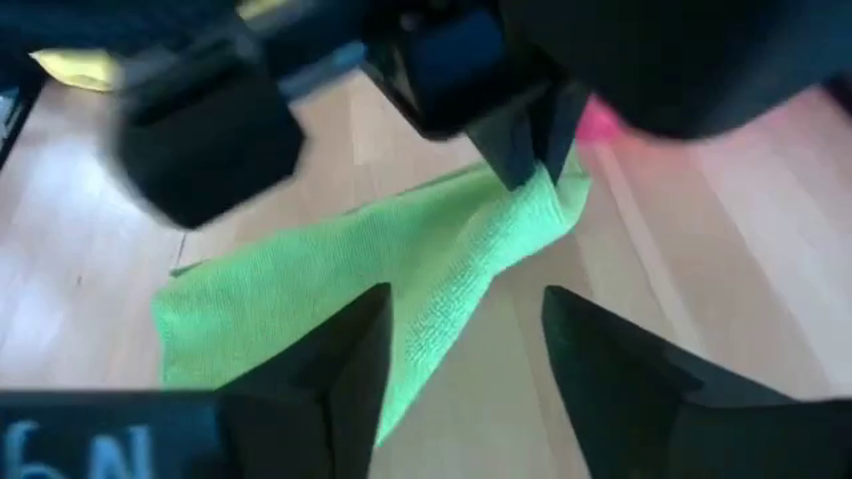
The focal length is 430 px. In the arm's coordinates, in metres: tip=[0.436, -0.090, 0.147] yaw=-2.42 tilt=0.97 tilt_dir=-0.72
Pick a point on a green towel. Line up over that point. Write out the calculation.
Green towel: at (433, 240)
Spot straight below the gripper: (495, 426)
Gap right in the image ≈ -0.030 m
Gap up in the image ≈ 0.119 m
Image right, in the arm's axes = (cos(yaw), sin(yaw)) = (cos(-2.42), sin(-2.42)) = (-0.751, -0.661)
Image up, in the arm's axes = (-sin(yaw), cos(yaw)) = (0.661, -0.751)
Move = gap right × image right + gap up × image up = -0.030 × (-0.751, -0.661) + 0.119 × (0.661, -0.751) = (0.101, -0.070) m
New position = tip + move = (0.436, -0.090) + (0.101, -0.070) = (0.537, -0.160) m
Distance to move = √(0.101² + (-0.070)²) = 0.123 m
Lined up before the move (within 0.02 m)? 0.123 ≥ 0.02, so no
